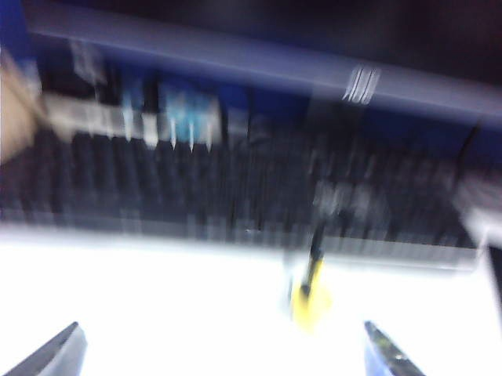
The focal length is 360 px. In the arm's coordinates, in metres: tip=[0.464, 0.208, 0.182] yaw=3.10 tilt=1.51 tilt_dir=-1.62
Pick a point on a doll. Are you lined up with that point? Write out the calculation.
Doll: at (307, 294)
Spot straight below the gripper: below the picture
Gap right in the picture ≈ 0.057 m
Gap up in the picture ≈ 0.112 m
Picture right, in the arm's axes = (cos(yaw), sin(yaw)) = (cos(3.10), sin(3.10)) = (-0.999, 0.042)
Picture up, in the arm's axes = (-sin(yaw), cos(yaw)) = (-0.042, -0.999)
Move = gap right × picture right + gap up × picture up = 0.057 × (-0.999, 0.042) + 0.112 × (-0.042, -0.999) = (-0.062, -0.109) m
Goal = tip + move = (0.464, 0.208) + (-0.062, -0.109) = (0.402, 0.099) m
Length of the move = √((-0.062)² + (-0.109)²) = 0.125 m
Lined up (within 0.02 m)? 0.125 ≥ 0.02, so no
